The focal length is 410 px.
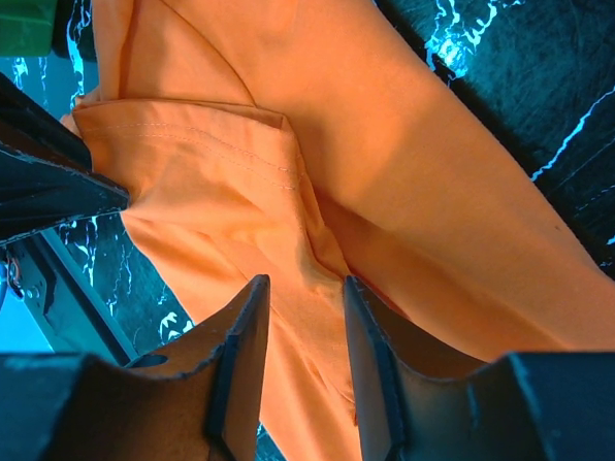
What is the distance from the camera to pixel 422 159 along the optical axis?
138 mm

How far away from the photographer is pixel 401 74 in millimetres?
136

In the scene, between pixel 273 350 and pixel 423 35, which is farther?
pixel 273 350

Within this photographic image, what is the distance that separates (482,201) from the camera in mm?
132

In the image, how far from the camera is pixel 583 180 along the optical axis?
12.0cm

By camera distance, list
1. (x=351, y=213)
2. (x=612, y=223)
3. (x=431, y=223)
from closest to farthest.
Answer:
(x=612, y=223)
(x=431, y=223)
(x=351, y=213)

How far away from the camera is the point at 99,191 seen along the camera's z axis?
208 mm

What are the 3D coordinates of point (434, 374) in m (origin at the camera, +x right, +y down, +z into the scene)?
(0.020, 0.022, 0.062)

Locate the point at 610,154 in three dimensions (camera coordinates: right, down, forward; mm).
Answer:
(87, -22, 114)

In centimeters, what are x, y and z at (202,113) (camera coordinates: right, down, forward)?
(-4.8, -5.3, 18.4)

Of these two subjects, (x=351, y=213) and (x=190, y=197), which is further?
(x=190, y=197)

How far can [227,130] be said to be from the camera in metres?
0.176

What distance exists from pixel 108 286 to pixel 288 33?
0.892ft

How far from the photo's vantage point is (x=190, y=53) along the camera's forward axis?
0.184 metres

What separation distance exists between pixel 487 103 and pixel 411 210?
43 mm

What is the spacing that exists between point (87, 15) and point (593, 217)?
0.294 metres

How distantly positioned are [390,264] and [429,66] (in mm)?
74

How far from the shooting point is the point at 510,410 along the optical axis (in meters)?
0.036

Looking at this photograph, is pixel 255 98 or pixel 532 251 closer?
pixel 532 251

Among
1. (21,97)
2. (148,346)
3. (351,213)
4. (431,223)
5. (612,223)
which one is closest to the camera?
(612,223)

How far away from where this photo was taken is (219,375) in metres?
0.073

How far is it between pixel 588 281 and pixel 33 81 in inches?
15.40

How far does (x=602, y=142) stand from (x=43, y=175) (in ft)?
0.715
